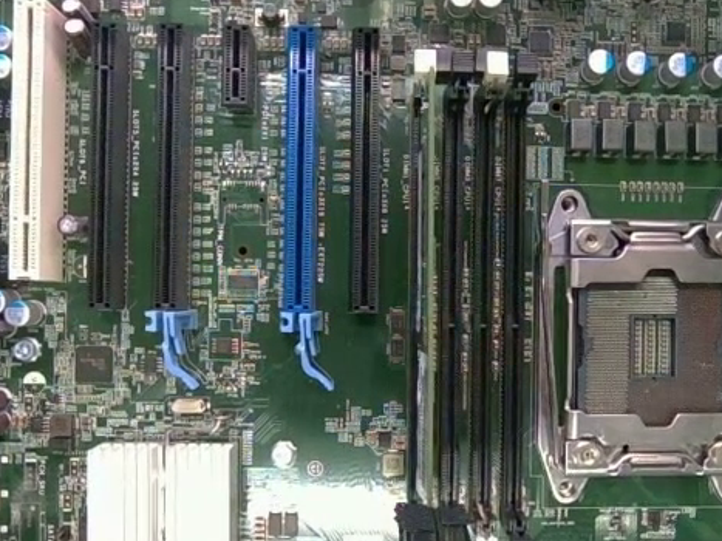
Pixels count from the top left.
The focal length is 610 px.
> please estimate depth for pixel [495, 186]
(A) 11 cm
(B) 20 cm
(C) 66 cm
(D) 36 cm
B
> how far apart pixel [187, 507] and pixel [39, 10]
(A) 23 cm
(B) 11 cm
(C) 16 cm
C
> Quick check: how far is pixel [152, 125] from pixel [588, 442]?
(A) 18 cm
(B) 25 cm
A
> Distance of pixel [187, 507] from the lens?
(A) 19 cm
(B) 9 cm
A
